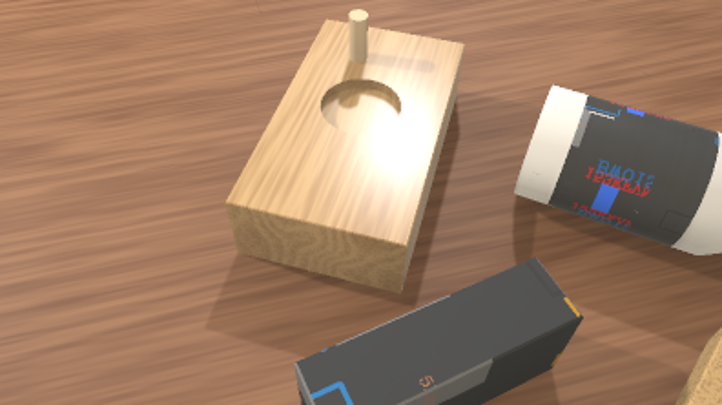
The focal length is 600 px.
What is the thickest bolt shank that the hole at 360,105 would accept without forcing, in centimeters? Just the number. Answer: 3.6
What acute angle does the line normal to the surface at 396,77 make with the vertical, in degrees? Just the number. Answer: 1
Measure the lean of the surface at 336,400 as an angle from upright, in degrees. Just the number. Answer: 90
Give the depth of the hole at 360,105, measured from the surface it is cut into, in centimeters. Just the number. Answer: 0.5
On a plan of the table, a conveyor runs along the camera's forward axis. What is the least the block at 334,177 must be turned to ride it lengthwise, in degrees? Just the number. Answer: 15
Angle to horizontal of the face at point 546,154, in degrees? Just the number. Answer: 56
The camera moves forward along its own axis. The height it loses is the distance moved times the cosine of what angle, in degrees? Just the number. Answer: 39
